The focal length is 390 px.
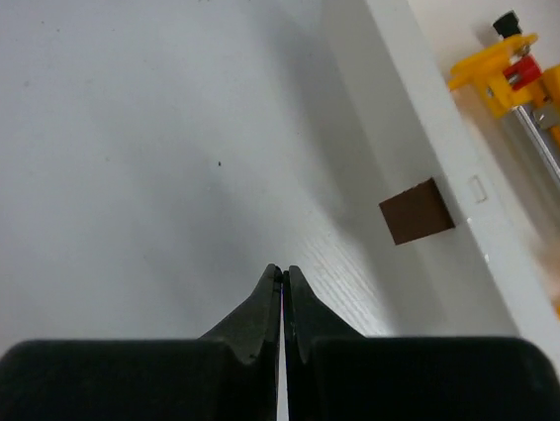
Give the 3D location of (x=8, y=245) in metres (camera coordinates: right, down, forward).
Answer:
(-0.192, 0.024, 0.275)

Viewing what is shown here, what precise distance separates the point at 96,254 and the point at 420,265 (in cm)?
22.3

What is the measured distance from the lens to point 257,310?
0.097 meters

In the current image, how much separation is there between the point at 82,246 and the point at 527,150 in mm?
318

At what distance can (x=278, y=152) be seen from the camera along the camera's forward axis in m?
0.275

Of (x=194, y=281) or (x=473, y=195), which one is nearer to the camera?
(x=473, y=195)

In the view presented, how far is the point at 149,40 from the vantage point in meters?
0.291

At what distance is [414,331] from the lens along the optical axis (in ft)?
0.841

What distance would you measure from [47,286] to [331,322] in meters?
0.252

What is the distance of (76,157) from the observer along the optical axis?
0.282 meters

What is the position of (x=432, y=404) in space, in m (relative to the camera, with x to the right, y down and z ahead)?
(0.012, 0.015, 0.030)

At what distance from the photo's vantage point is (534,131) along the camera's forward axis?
24.9 centimetres

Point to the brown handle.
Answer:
(417, 211)

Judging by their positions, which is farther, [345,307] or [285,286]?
[345,307]

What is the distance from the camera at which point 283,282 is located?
130 millimetres

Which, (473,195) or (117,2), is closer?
(473,195)

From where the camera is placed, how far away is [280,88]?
281 mm

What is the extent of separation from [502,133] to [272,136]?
16.1cm
